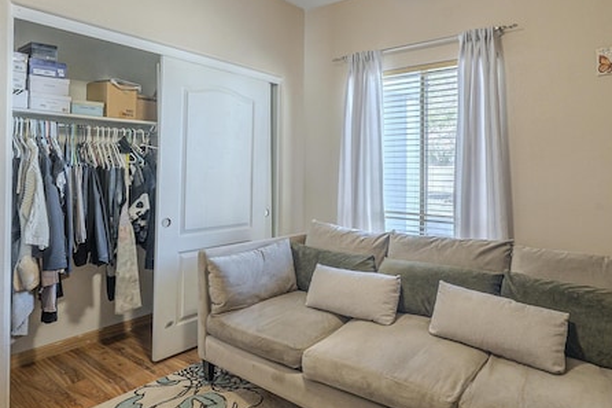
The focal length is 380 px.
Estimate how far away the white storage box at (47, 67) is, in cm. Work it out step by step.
Opposite edges: (28, 65), (67, 70)
True span ~ 25.3 cm
Span in pixels = sqrt((67 - 28)**2 + (70 - 65)**2) = 39 px
Depth = focal length * true span / span in pixels = 380 * 25.3 / 39 = 246.5 cm
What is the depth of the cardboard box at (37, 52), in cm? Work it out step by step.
Opposite edges: (16, 50), (58, 54)
True span ~ 27.0 cm
Span in pixels = sqrt((58 - 16)**2 + (54 - 50)**2) = 42 px
Depth = focal length * true span / span in pixels = 380 * 27.0 / 42 = 244.3 cm
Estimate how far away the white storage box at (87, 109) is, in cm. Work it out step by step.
Opposite edges: (70, 106), (103, 110)
True span ~ 23.7 cm
Span in pixels = sqrt((103 - 70)**2 + (110 - 106)**2) = 33 px
Depth = focal length * true span / span in pixels = 380 * 23.7 / 33 = 272.9 cm
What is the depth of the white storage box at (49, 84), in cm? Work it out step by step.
Opposite edges: (28, 84), (69, 87)
True span ~ 27.4 cm
Span in pixels = sqrt((69 - 28)**2 + (87 - 84)**2) = 41 px
Depth = focal length * true span / span in pixels = 380 * 27.4 / 41 = 254.0 cm
